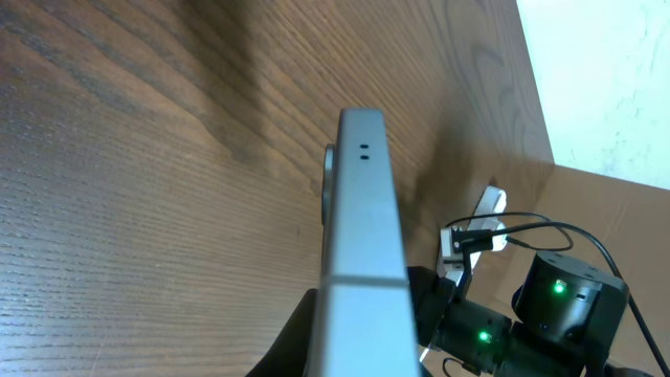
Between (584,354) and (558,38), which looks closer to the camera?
(584,354)

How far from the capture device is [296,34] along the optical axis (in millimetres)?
237

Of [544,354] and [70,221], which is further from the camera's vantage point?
[544,354]

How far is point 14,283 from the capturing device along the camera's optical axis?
0.552ft

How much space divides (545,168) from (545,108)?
10.15 inches

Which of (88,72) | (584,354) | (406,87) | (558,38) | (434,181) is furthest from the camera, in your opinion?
(558,38)

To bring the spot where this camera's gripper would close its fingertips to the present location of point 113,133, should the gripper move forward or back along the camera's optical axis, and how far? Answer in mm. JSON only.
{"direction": "forward", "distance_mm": 82}

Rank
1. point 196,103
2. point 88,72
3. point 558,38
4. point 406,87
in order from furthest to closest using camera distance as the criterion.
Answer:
point 558,38 > point 406,87 > point 196,103 > point 88,72

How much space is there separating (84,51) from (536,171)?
3.041 feet

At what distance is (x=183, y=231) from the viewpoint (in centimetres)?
22.5

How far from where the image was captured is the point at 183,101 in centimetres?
19.8

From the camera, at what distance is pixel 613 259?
83.6cm

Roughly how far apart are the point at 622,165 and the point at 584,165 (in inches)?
3.89

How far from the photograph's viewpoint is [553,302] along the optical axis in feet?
0.859

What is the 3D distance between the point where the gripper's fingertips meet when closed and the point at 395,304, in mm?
37

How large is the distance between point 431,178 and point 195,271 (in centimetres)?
32.1

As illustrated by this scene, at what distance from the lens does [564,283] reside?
0.259 metres

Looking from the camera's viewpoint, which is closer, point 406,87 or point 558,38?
point 406,87

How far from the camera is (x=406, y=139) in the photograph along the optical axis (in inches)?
14.97

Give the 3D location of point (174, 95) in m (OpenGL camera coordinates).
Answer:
(-0.093, 0.053, -0.193)

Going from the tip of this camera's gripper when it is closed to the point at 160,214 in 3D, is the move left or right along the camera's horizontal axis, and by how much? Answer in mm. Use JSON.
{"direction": "left", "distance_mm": 109}

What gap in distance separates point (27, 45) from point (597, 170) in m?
1.113

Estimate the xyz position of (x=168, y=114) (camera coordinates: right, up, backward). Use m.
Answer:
(-0.097, 0.043, -0.194)

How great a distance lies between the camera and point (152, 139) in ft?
0.632

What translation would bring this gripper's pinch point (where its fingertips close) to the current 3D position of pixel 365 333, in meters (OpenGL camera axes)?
(0.006, 0.009, 0.038)

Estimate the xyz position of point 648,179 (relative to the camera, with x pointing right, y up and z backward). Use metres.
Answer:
(0.753, 0.023, -0.815)

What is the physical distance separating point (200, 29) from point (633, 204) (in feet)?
3.472
